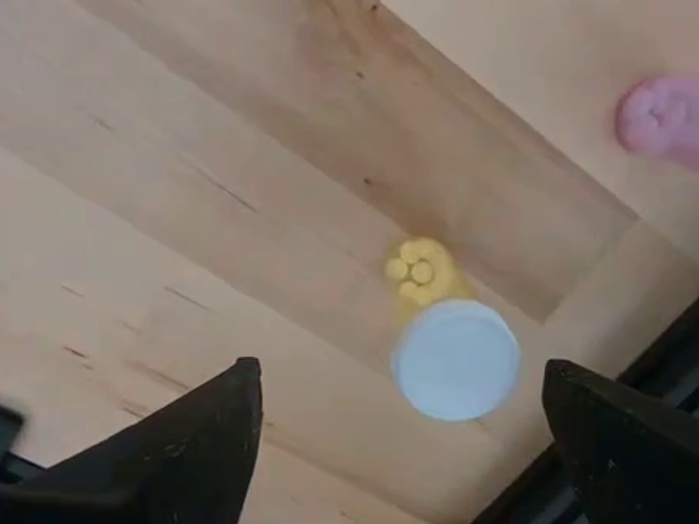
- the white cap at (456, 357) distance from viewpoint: 10.3 cm
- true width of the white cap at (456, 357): 2.5 cm
